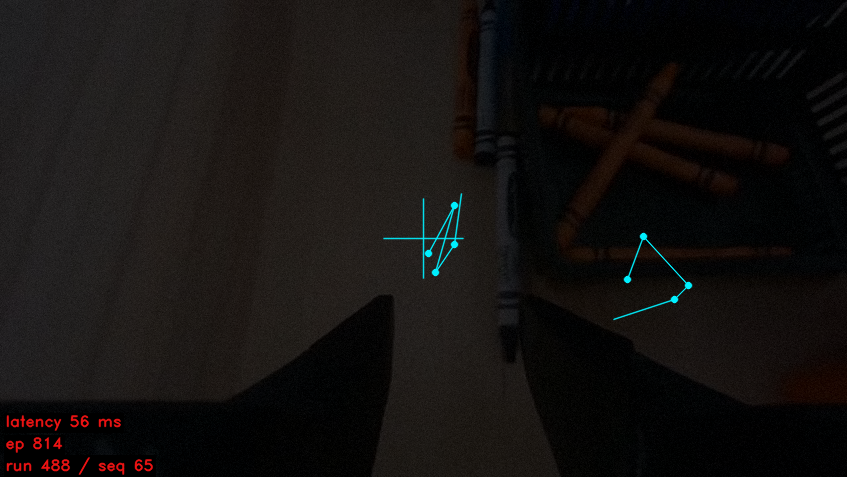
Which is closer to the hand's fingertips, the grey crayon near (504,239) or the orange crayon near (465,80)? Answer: grey crayon
